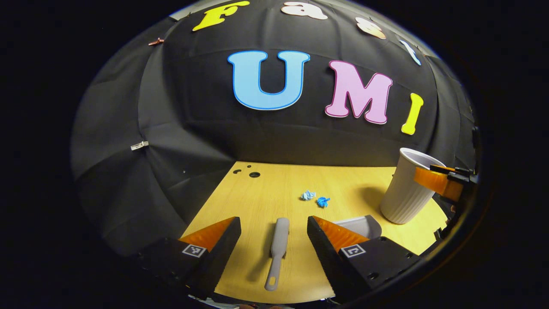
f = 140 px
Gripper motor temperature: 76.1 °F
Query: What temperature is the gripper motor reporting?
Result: The gripper motor is reporting 76.1 °F.
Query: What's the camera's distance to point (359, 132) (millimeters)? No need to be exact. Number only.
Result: 565
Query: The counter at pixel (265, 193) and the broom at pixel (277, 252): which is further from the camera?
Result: counter
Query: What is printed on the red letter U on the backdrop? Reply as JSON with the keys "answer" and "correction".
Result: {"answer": null, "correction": "The letter U is blue, not red, and nothing seems to be printed on it."}
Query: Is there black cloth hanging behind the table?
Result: Yes, there is.
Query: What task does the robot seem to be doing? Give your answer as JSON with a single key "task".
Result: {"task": "probably sweeping up small crumpled scraps from the tabletop"}
